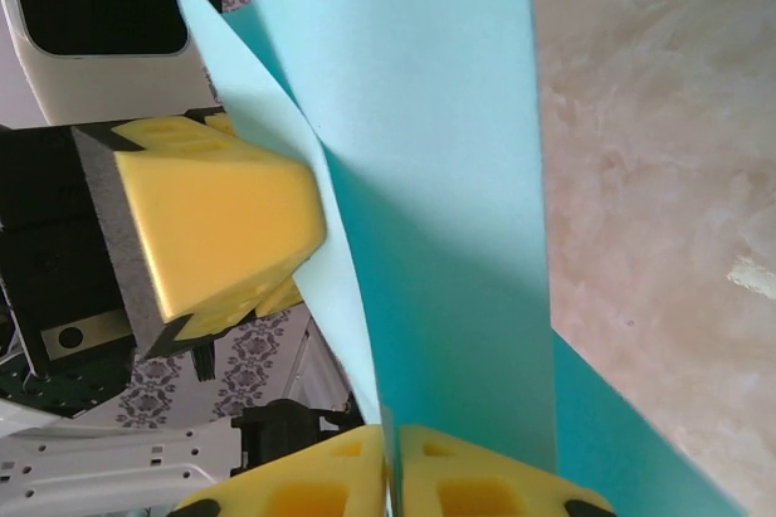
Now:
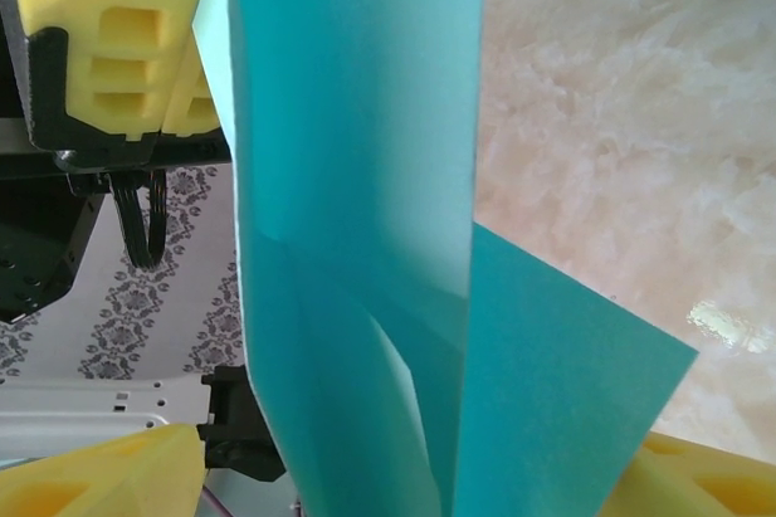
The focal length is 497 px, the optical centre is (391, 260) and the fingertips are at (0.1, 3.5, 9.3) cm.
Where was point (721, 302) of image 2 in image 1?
[742, 330]
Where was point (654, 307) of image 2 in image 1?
[674, 335]
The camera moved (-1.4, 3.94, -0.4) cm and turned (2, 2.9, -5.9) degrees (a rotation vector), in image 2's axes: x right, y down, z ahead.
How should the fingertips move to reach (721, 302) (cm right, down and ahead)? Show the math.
In image 1: (742, 330)
Lens distortion: small
Without the rotation = (742, 330) rotated by (-2, -2.9, 5.9) degrees = (698, 379)
Shift in y = 379 − 302 = 77 px
Pixels from centre = 379 − 260 = 119 px
Depth = (focal length × move down − pixels from centre × move ahead) / shift = (497 × 3.94 − 119 × (-0.4)) / 77 = (1958.18 − (-47.6)) / 77 = 2005.78 / 77 = 26.0 cm
Right of the camera ≈ 17.5 cm
Down from the camera ≈ 2.2 cm
Offset = (right, down, depth) − fingertips = (17.5, 2.2, 26.0) − (0.1, 3.5, 9.3) = (17.4, -1.3, 16.7) cm
Would the fingertips close on that exact spot? no
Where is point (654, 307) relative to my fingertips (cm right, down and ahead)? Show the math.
In image 1: (674, 335)
Lens distortion: small
Without the rotation = (674, 335) rotated by (-2, -2.9, 5.9) degrees = (634, 378)
Shift in y = 378 − 307 = 71 px
Pixels from centre = 378 − 260 = 118 px
Depth = (focal length × move down − pixels from centre × move ahead) / shift = (497 × 3.94 − 118 × (-0.4)) / 71 = (1958.18 − (-47.2)) / 71 = 2005.38 / 71 = 28.2 cm
Right of the camera = (x − centre x) × depth / focal length = (654 − 391) × 28.2 / 497 = 14.9 cm
Down from the camera = (y − centre y) × depth / focal length = (307 − 260) × 28.2 / 497 = 2.7 cm
Offset = (right, down, depth) − fingertips = (14.9, 2.7, 28.2) − (0.1, 3.5, 9.3) = (14.8, -0.8, 18.9) cm
Would the fingertips close on that exact spot? no
